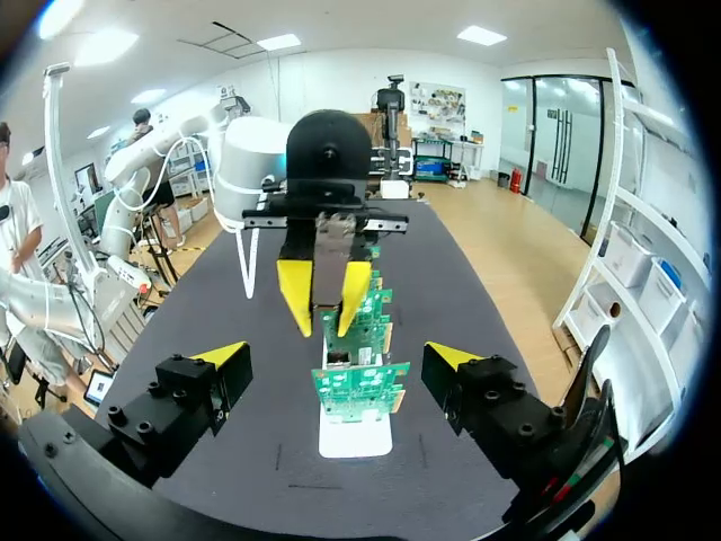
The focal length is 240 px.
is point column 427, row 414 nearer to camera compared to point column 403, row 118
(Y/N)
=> Y
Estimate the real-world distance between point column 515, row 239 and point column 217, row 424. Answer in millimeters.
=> The actual distance between point column 515, row 239 and point column 217, row 424 is close to 2636 mm.
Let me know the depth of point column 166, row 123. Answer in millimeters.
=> By my estimate, point column 166, row 123 is 432 mm from the camera.
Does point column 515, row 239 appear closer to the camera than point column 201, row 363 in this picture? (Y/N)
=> N
